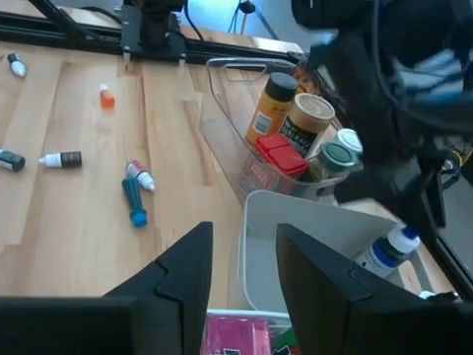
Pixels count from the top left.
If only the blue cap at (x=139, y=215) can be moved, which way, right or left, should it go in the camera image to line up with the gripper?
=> right
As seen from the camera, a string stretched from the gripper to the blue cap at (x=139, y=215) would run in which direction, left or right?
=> left
